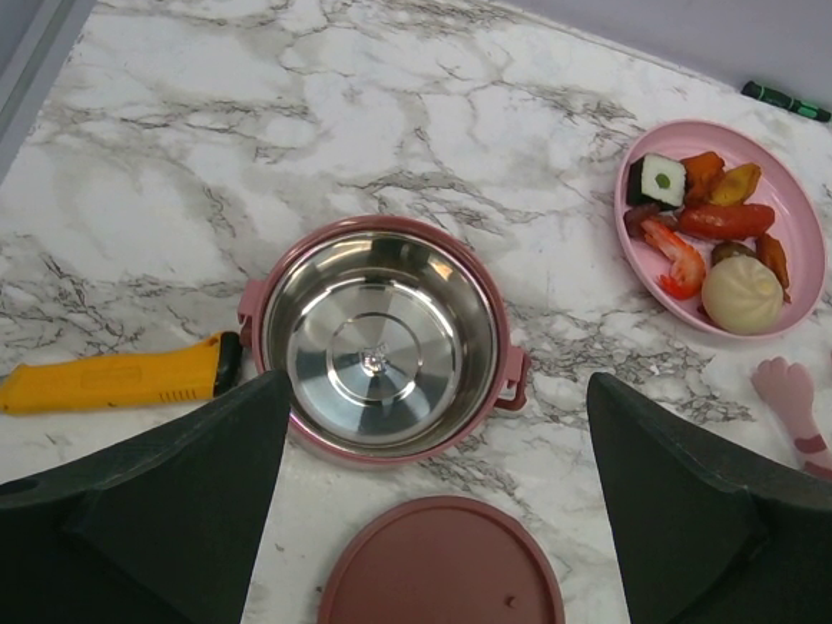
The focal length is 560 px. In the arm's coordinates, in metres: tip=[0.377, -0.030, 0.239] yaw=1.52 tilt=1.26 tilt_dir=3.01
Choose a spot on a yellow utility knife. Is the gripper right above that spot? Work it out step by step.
Yellow utility knife: pixel (202, 371)
Where the gripper would land: (367, 459)
Error right in the picture ~ -0.094 m
Error up in the picture ~ 0.049 m
Picture right, in the arm's axes = (cos(yaw), sin(yaw)) = (cos(1.52), sin(1.52)) = (0.051, 0.999)
Picture up, in the arm's axes = (-sin(yaw), cos(yaw)) = (-0.999, 0.051)
Move = error right * picture right + error up * picture up = -0.094 * (0.051, 0.999) + 0.049 * (-0.999, 0.051) = (-0.054, -0.091) m
Goal = tip + move = (0.377, -0.030) + (-0.054, -0.091) = (0.323, -0.121) m
Length of the move = sqrt((-0.054)**2 + (-0.091)**2) = 0.106 m
Lined up (within 0.02 m)? 0.106 >= 0.02, so no
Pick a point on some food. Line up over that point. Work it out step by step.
Food: pixel (742, 294)
Where the gripper would land: (367, 459)
Error right in the picture ~ 0.259 m
Error up in the picture ~ 0.124 m
Picture right, in the arm's axes = (cos(yaw), sin(yaw)) = (cos(1.52), sin(1.52)) = (0.051, 0.999)
Picture up, in the arm's axes = (-sin(yaw), cos(yaw)) = (-0.999, 0.051)
Move = error right * picture right + error up * picture up = 0.259 * (0.051, 0.999) + 0.124 * (-0.999, 0.051) = (-0.111, 0.265) m
Goal = tip + move = (0.377, -0.030) + (-0.111, 0.265) = (0.266, 0.235) m
Length of the move = sqrt((-0.111)**2 + 0.265**2) = 0.287 m
Already lined up (within 0.02 m)? 0.287 >= 0.02, so no
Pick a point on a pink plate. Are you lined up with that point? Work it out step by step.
Pink plate: pixel (676, 139)
Where the gripper would land: (367, 459)
Error right in the picture ~ 0.254 m
Error up in the picture ~ 0.285 m
Picture right, in the arm's axes = (cos(yaw), sin(yaw)) = (cos(1.52), sin(1.52)) = (0.051, 0.999)
Picture up, in the arm's axes = (-sin(yaw), cos(yaw)) = (-0.999, 0.051)
Move = error right * picture right + error up * picture up = 0.254 * (0.051, 0.999) + 0.285 * (-0.999, 0.051) = (-0.272, 0.268) m
Goal = tip + move = (0.377, -0.030) + (-0.272, 0.268) = (0.105, 0.238) m
Length of the move = sqrt((-0.272)**2 + 0.268**2) = 0.382 m
Lined up (within 0.02 m)? 0.382 >= 0.02, so no
